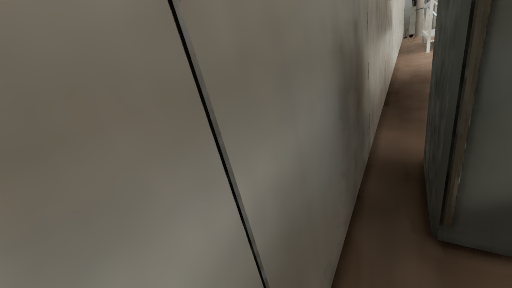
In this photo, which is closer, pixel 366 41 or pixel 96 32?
pixel 96 32

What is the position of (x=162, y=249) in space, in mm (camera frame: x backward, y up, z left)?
(-187, -95, 84)

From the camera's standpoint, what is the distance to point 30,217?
0.119 metres

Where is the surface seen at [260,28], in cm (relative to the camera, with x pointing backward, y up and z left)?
(-29.8, 16.5, -0.6)

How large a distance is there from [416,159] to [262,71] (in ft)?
4.162

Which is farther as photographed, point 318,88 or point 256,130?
point 318,88

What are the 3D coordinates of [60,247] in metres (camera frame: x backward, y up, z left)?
(-0.130, -0.065, 0.123)

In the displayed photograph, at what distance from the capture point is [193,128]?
0.687 ft

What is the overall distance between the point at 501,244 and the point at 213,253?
89.6 centimetres

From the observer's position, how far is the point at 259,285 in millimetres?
322

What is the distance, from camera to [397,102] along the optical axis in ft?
6.770

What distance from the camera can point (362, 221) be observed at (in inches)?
34.72

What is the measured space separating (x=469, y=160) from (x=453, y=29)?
35.3 cm

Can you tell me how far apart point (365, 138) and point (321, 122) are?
0.781m

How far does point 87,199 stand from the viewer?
0.461 feet

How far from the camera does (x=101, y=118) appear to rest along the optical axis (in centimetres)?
14.5

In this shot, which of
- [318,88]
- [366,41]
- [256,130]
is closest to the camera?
[256,130]

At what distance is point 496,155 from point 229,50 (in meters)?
0.735

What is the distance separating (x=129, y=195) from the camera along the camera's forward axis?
0.162 metres

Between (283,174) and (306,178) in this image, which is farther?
(306,178)

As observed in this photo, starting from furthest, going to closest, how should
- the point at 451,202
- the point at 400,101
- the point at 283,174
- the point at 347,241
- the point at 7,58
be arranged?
1. the point at 400,101
2. the point at 347,241
3. the point at 451,202
4. the point at 283,174
5. the point at 7,58

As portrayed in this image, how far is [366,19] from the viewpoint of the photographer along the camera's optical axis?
1.046 metres

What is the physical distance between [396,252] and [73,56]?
3.153 ft
